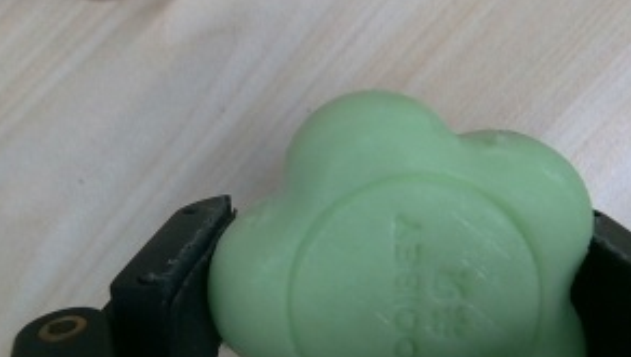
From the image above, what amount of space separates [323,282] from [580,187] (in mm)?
45

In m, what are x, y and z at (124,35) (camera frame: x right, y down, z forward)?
(-0.056, -0.042, 0.144)

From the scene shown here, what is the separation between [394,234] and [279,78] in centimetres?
8.5

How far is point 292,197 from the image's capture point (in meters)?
0.073

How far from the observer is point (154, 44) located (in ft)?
0.472

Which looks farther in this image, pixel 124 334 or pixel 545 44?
pixel 545 44

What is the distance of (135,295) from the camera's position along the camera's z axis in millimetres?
68

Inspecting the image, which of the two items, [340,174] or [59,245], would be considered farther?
[59,245]

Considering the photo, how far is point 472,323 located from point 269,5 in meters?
0.110

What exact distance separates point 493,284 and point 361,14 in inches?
3.83

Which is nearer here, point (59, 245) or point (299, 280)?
point (299, 280)

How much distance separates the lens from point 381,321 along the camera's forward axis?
0.071 metres

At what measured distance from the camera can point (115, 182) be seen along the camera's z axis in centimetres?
14.3

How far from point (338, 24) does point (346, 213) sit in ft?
0.289

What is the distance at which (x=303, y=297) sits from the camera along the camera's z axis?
0.234 ft

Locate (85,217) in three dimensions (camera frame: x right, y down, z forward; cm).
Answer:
(-6.8, 1.2, 14.3)

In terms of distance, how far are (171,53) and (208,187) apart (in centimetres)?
4.1

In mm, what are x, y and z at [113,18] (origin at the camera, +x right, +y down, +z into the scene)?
(-60, -47, 145)

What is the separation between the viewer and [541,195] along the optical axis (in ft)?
0.230

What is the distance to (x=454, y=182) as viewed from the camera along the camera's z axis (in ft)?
0.224

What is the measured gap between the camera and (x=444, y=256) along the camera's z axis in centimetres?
6.9
